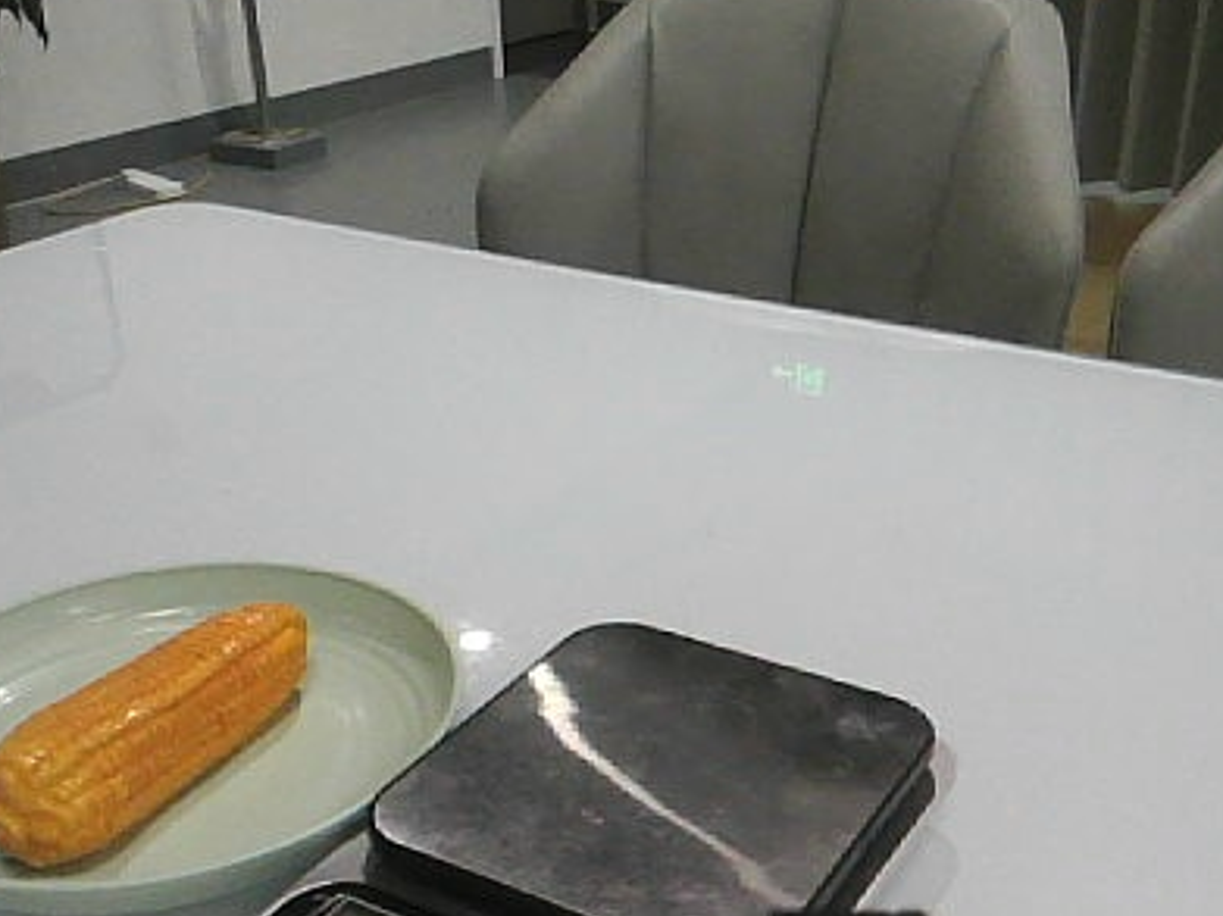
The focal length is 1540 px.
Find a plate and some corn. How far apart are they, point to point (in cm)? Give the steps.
Plate: at (376, 698), depth ≈ 55.5 cm
Corn: at (92, 764), depth ≈ 46.7 cm
Offset across the image ≈ 6.9 cm
Depth offset = 55.5 − 46.7 = 8.8 cm
Distance = √(offset across the image² + depth offset²) = √(6.9² + 8.8²) = 11.2 cm
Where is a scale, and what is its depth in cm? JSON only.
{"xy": [661, 776], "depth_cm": 46.5}
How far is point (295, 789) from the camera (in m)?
0.51
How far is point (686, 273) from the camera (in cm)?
128.0
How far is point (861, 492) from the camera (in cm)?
73.1
